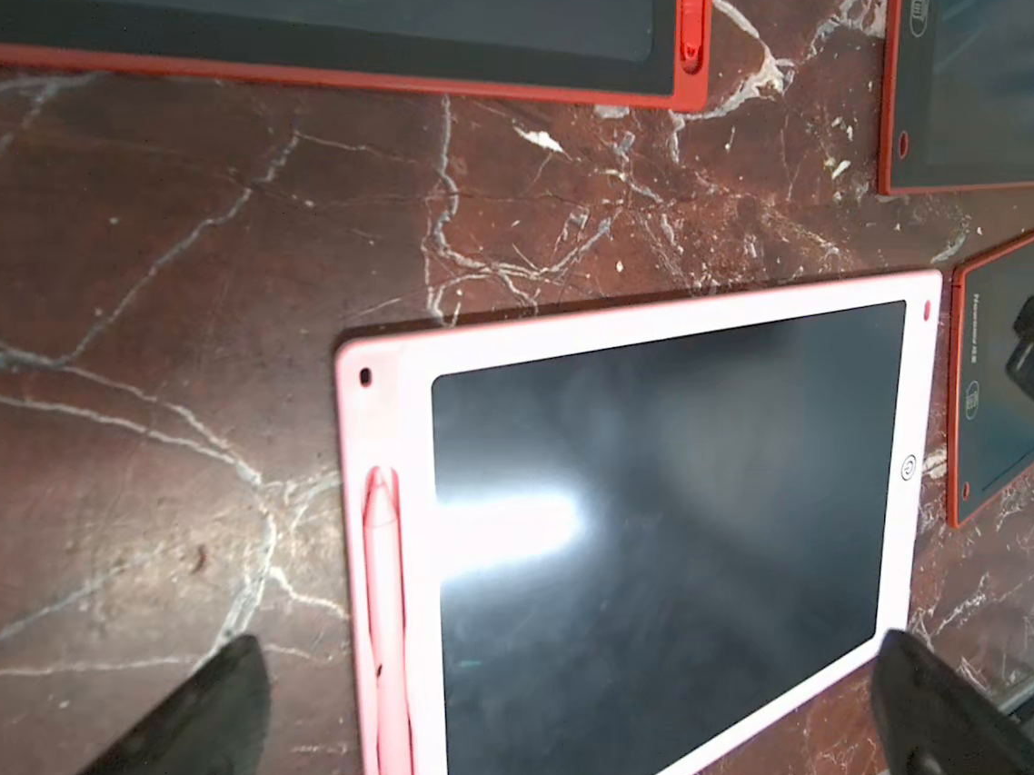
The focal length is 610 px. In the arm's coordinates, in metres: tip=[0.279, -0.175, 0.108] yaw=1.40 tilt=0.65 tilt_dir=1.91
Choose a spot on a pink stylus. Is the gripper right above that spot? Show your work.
Pink stylus: pixel (380, 490)
Going straight down, the gripper lands at: (394, 464)
Offset right in the image ≈ -0.004 m
Offset up in the image ≈ -0.006 m
Image right, in the arm's axes = (cos(yaw), sin(yaw)) = (cos(1.40), sin(1.40)) = (0.170, 0.985)
Image up, in the arm's axes = (-sin(yaw), cos(yaw)) = (-0.985, 0.170)
Move = offset right · image right + offset up · image up = -0.004 · (0.170, 0.985) + (-0.006) · (-0.985, 0.170) = (0.005, -0.005) m
Goal = tip + move = (0.279, -0.175) + (0.005, -0.005) = (0.284, -0.180) m
Length of the move = √(0.005² + (-0.005)²) = 0.007 m
Lined up (within 0.02 m)? 0.007 < 0.02, so yes
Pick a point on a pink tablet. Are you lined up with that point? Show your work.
Pink tablet: pixel (634, 486)
Going straight down, the gripper lands at: (394, 464)
Offset right in the image ≈ 0.084 m
Offset up in the image ≈ -0.026 m
Image right, in the arm's axes = (cos(yaw), sin(yaw)) = (cos(1.40), sin(1.40)) = (0.170, 0.985)
Image up, in the arm's axes = (-sin(yaw), cos(yaw)) = (-0.985, 0.170)
Move = offset right · image right + offset up · image up = 0.084 · (0.170, 0.985) + (-0.026) · (-0.985, 0.170) = (0.040, 0.078) m
Goal = tip + move = (0.279, -0.175) + (0.040, 0.078) = (0.319, -0.097) m
Length of the move = √(0.040² + 0.078²) = 0.088 m
Lined up (within 0.02 m)? 0.088 ≥ 0.02, so no
